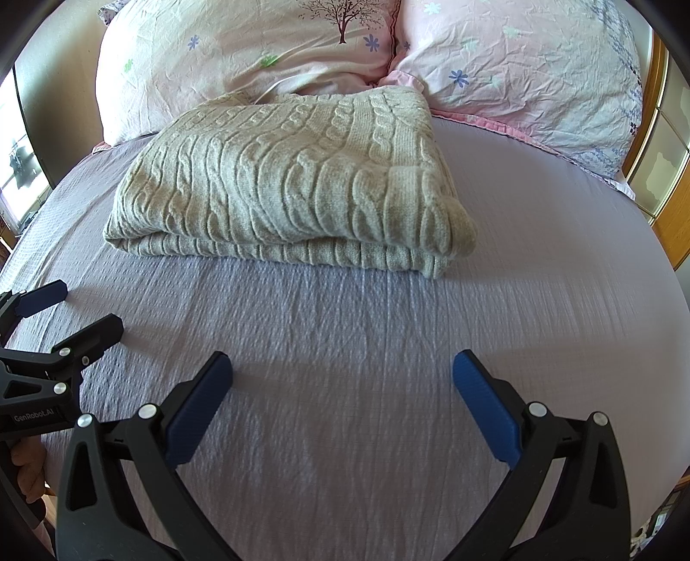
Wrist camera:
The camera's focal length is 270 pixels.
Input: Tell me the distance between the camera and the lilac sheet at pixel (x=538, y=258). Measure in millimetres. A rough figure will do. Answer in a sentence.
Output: The camera is 185 mm from the lilac sheet at pixel (x=538, y=258).
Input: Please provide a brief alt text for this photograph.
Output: Folded cable-knit textile on a bed, viewed past gripper jaws
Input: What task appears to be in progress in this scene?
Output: Apparently folding or handling a knitted textile with grippers
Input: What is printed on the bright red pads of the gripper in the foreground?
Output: The pads are blue, with no visible print.
